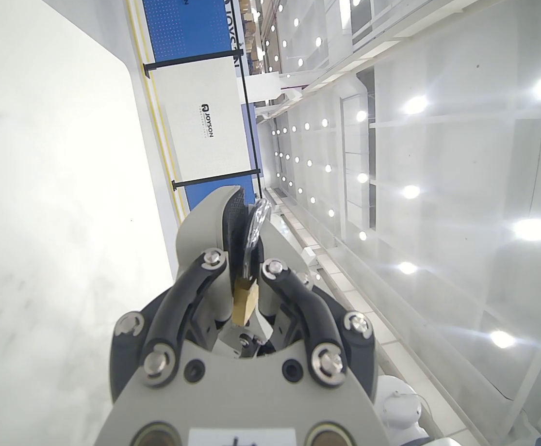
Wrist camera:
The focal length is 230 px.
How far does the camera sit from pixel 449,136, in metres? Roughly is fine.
3.65 m
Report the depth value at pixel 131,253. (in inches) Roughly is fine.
16 in
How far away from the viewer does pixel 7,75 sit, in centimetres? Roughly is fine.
17 cm
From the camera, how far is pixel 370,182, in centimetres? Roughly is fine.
545 cm
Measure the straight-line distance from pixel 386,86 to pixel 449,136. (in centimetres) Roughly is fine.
164 cm
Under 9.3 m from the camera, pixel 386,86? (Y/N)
Y
